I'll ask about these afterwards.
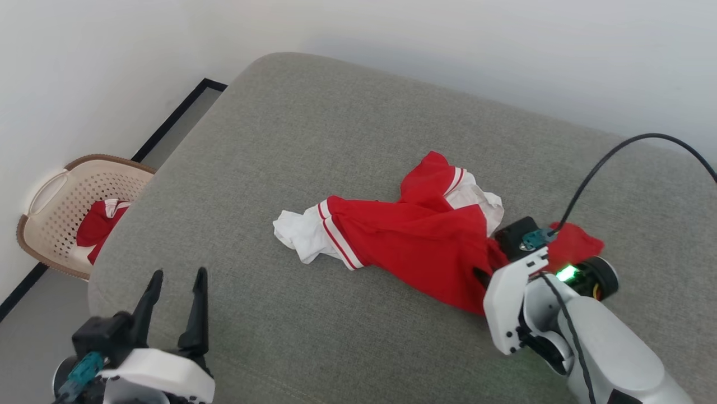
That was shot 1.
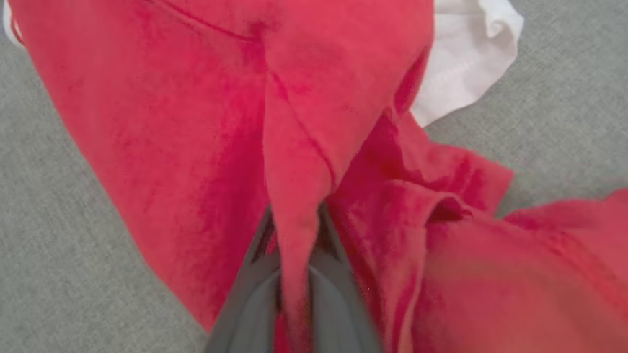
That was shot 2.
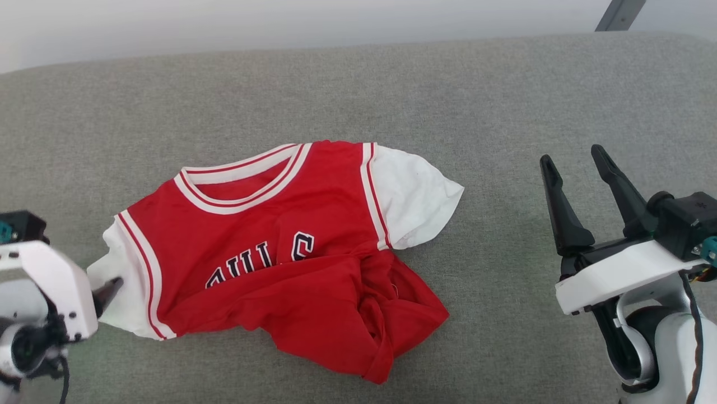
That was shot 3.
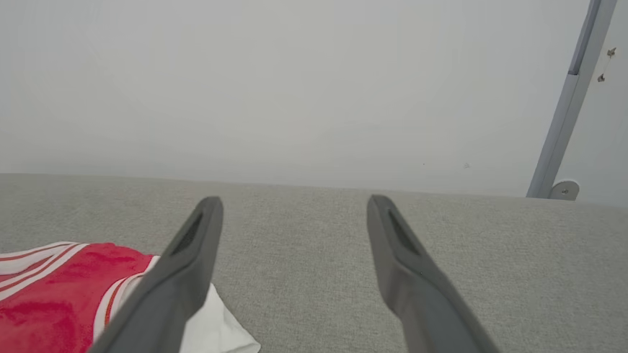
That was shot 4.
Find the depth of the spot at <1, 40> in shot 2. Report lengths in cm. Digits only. 17.2
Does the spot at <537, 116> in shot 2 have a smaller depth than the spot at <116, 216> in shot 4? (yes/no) yes
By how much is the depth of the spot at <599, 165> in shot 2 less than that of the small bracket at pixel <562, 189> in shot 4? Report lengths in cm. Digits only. 51.9
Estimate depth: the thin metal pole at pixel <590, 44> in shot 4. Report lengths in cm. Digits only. 53.8
